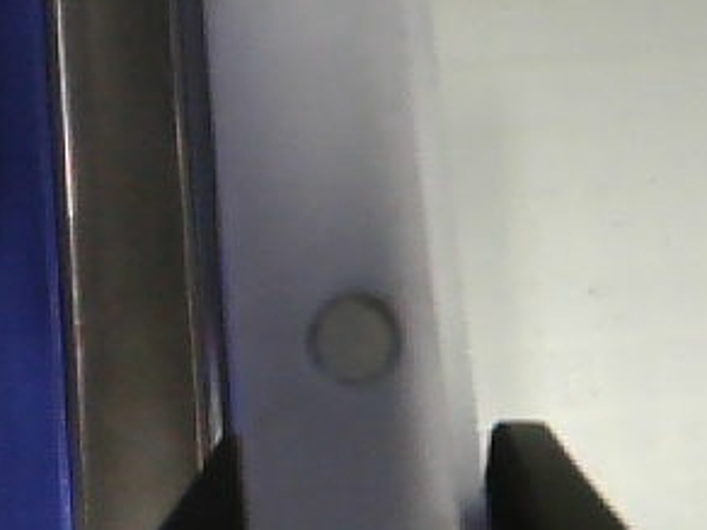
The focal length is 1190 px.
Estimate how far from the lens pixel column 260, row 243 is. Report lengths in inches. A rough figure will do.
3 inches
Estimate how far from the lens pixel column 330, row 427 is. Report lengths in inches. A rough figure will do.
3 inches
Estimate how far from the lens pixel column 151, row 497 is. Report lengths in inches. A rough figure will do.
13 inches
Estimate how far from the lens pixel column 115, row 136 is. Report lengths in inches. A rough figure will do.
13 inches
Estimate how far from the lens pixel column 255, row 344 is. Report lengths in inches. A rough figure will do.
3 inches
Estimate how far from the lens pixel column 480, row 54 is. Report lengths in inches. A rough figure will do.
12 inches
